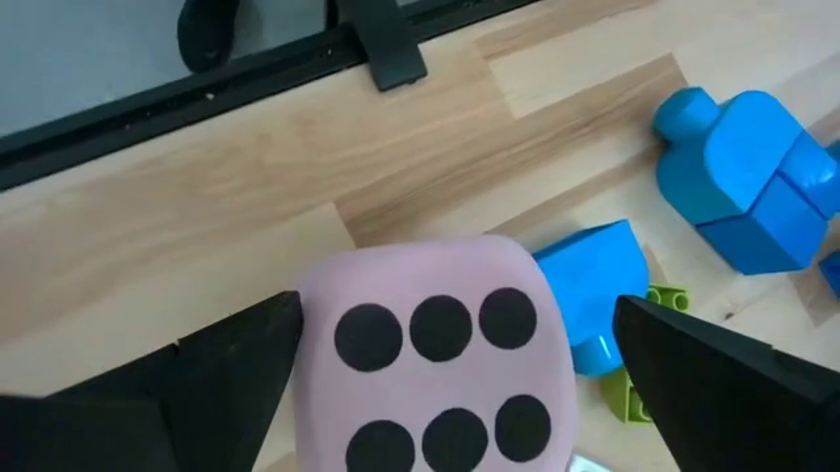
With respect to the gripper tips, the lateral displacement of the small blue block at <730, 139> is 5.5in right.
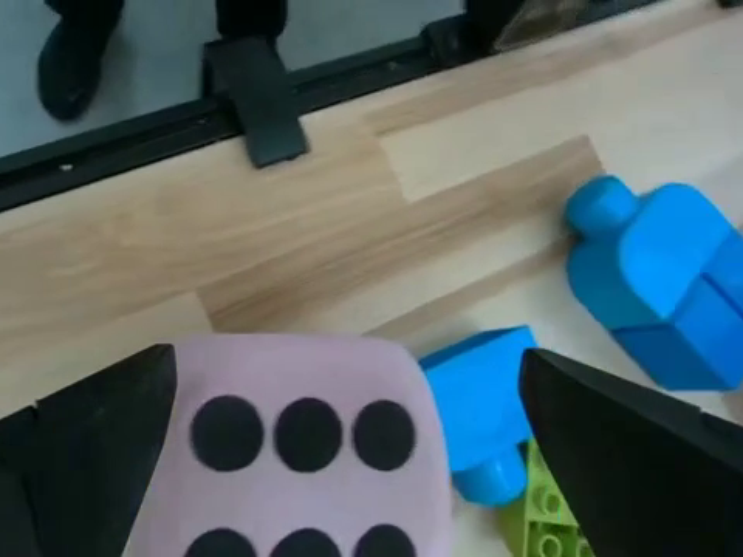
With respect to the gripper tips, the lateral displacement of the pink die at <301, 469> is 0.4in left.
